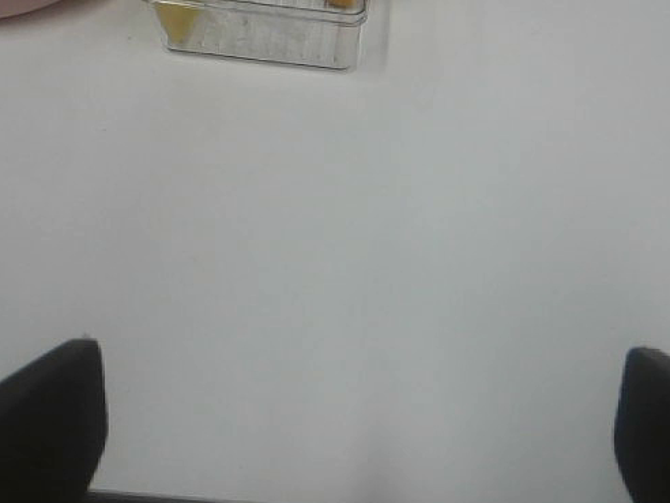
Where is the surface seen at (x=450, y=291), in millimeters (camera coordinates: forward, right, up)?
(356, 60, -21)

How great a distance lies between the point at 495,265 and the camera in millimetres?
364

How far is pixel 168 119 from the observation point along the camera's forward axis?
0.401 meters

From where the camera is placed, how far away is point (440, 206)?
38.0cm

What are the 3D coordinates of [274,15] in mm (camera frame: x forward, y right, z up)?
(387, -35, 135)

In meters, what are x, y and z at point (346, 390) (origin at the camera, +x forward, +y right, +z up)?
(0.330, 0.006, -0.066)

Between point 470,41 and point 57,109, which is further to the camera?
point 470,41

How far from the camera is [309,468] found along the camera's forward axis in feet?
1.027

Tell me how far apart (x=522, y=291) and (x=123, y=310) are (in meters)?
0.203

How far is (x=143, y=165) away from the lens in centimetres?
38.5

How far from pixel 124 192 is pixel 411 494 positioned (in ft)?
0.704

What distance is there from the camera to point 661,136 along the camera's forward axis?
1.343 feet

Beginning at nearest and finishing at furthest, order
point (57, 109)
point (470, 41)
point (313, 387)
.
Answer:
point (313, 387) < point (57, 109) < point (470, 41)

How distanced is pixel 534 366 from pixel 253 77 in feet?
0.774

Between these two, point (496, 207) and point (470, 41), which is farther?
point (470, 41)

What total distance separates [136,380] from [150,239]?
75 mm

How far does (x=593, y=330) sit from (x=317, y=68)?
22.5cm

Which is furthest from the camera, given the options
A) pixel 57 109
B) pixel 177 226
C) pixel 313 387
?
pixel 57 109

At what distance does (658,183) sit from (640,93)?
0.069 m

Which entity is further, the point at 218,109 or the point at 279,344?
the point at 218,109

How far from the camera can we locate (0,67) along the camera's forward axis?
1.357 ft

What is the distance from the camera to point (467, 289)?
35.6 cm

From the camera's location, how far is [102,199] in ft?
1.226
